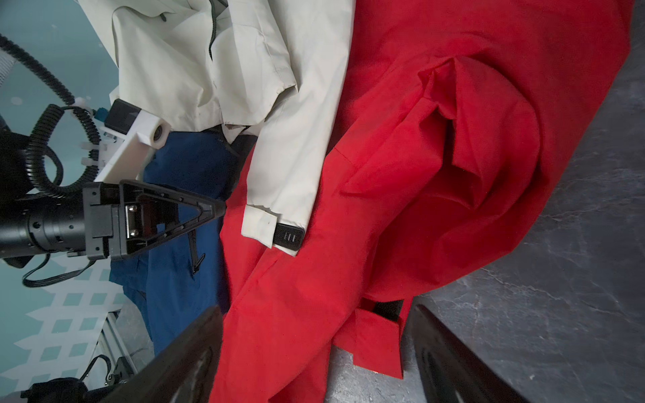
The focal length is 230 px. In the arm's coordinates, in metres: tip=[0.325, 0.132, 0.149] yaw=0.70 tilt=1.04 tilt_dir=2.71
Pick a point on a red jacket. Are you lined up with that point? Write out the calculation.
Red jacket: at (478, 83)
Going straight down, the gripper lands at: (401, 316)
Offset right in the picture ≈ 0.083 m
Offset up in the picture ≈ 0.121 m
Picture right, in the arm's axes = (cos(yaw), sin(yaw)) = (cos(0.70), sin(0.70)) = (0.765, 0.644)
Picture up, in the arm's axes = (-sin(yaw), cos(yaw)) = (-0.644, 0.765)
Move = offset right × picture right + offset up × picture up = 0.083 × (0.765, 0.644) + 0.121 × (-0.644, 0.765) = (-0.014, 0.146) m
Target = tip + move = (0.325, 0.132) + (-0.014, 0.146) = (0.311, 0.278) m
Length of the move = √((-0.014)² + 0.146²) = 0.147 m
Lined up (within 0.02 m)? 0.147 ≥ 0.02, so no
